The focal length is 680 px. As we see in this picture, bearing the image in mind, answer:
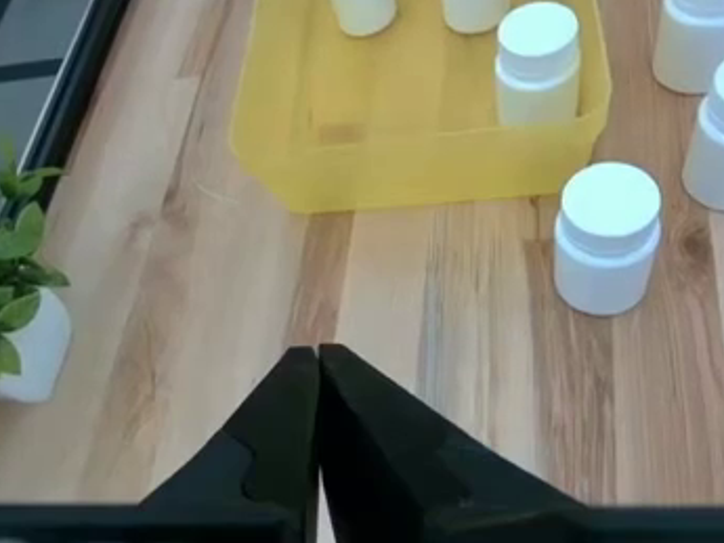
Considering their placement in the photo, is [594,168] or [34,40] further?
[34,40]

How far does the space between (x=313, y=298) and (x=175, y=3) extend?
30.7 centimetres

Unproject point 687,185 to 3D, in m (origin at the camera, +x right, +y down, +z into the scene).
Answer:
(0.156, -0.042, 0.354)

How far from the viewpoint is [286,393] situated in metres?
0.09

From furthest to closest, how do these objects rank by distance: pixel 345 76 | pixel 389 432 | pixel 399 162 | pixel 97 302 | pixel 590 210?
pixel 345 76 > pixel 97 302 > pixel 399 162 > pixel 590 210 > pixel 389 432

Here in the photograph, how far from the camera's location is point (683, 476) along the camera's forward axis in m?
0.30

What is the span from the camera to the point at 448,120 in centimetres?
41.2

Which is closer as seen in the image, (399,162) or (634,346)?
(634,346)

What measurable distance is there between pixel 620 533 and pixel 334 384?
0.06m

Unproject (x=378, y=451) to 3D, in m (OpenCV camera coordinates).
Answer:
(0.001, 0.018, 0.071)

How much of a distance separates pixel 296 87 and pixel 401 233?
5.61 inches

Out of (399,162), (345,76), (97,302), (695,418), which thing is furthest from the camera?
(345,76)

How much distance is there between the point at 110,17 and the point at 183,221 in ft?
0.74

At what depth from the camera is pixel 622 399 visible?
318 millimetres

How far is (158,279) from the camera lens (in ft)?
1.33

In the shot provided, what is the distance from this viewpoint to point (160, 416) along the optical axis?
1.184 ft

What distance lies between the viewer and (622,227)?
0.28m

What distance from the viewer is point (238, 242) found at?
404 millimetres

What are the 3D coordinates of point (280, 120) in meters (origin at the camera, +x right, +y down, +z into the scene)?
(-0.053, -0.096, 0.426)

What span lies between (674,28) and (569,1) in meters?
0.08

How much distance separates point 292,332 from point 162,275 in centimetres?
9.7

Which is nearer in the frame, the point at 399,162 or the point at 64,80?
the point at 399,162

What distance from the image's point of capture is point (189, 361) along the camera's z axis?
0.37 m
